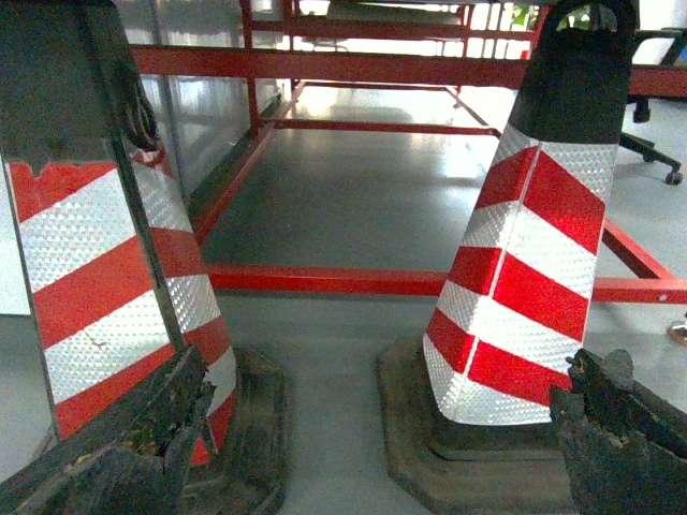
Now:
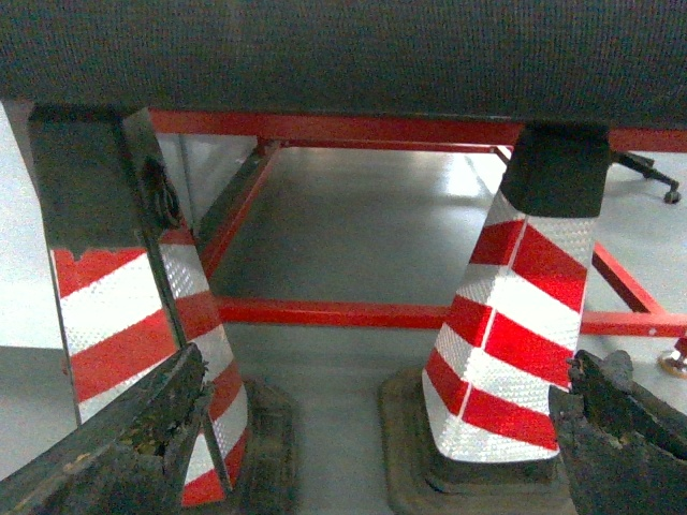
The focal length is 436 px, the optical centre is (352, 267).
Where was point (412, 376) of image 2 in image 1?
[412, 344]
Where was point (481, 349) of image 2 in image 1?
[489, 297]
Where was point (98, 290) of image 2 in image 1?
[61, 212]
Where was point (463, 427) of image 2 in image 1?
[468, 386]
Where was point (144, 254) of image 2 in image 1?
[114, 170]
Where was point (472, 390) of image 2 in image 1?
[479, 343]
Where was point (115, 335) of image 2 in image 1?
[83, 266]
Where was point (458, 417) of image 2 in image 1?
[464, 376]
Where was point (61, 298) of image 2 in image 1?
[20, 223]
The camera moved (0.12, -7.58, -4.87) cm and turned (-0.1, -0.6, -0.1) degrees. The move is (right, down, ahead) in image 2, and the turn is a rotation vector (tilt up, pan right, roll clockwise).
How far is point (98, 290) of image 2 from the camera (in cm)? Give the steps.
Same point in image 1: (61, 212)
Lens distortion: small
Corrected for the turn = (61, 212) rotated by (0.1, 0.6, 0.1) degrees = (68, 211)
Parallax in y = 211 - 290 = -79 px
Pixels from centre = 211 - 267 = -56 px
Depth = (focal length × move down - pixels from centre × move ahead) / parallax = (436 × (-7.58) - (-56) × (-4.87)) / (-79) = (-3304.88 - 272.72) / (-79) = -3577.6 / (-79) = 45.3 cm
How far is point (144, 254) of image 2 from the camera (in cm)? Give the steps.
Same point in image 1: (114, 170)
Lens distortion: small
Corrected for the turn = (114, 170) rotated by (0.1, 0.6, 0.1) degrees = (120, 169)
Parallax in y = 169 - 254 = -85 px
Pixels from centre = 169 - 267 = -98 px
Depth = (focal length × move down - pixels from centre × move ahead) / parallax = (436 × (-7.58) - (-98) × (-4.87)) / (-85) = (-3304.88 - 477.26) / (-85) = -3782.14 / (-85) = 44.5 cm
